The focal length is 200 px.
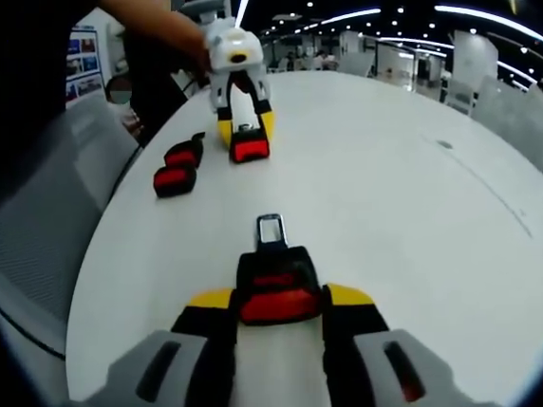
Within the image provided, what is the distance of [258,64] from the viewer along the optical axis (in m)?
0.246

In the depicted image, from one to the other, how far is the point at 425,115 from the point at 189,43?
0.659 meters

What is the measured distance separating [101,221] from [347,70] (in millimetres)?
1782

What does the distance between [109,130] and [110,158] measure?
7.6 cm

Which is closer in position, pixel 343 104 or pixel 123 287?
pixel 123 287

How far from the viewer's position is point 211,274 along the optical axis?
145 mm

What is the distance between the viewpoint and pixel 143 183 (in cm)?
26.2

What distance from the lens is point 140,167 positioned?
0.310 meters

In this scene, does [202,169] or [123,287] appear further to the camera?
[202,169]

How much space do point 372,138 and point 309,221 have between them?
0.764ft

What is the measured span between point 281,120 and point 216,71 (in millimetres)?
185

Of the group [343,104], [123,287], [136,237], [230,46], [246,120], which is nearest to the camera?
[123,287]

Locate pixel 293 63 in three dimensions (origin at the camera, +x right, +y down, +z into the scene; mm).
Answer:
(598, -3801, 4443)

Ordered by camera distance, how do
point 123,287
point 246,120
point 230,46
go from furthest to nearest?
point 246,120, point 230,46, point 123,287

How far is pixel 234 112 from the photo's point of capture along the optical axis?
1.590 ft

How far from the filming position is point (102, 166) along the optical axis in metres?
0.270

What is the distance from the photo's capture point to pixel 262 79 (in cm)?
27.1

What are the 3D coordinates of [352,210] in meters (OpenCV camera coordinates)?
(0.078, 0.007, 0.183)

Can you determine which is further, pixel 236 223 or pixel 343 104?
pixel 343 104

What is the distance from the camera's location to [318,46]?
4.533 m

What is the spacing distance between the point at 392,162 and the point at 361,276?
0.190 metres

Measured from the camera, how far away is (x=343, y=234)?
6.41 inches

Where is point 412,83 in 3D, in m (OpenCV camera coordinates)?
(4.013, -3.412, 3.863)
